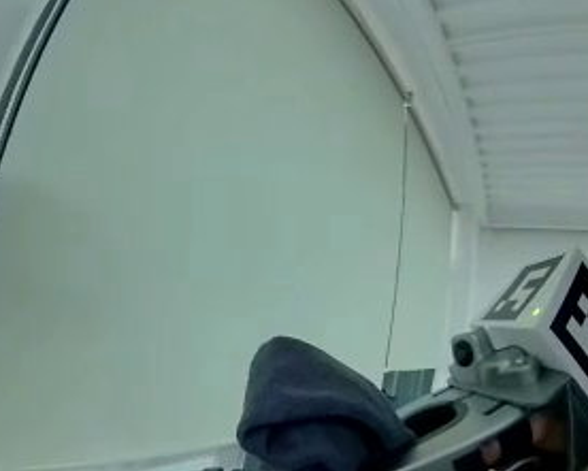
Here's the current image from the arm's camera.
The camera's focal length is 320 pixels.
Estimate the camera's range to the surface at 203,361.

approx. 2.2 feet

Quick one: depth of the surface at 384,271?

approx. 5.4 feet

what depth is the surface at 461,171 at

approx. 10.4 feet

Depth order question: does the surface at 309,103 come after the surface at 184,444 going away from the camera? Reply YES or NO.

YES

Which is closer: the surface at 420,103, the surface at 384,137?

the surface at 384,137

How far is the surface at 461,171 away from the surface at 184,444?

approx. 11.1 feet

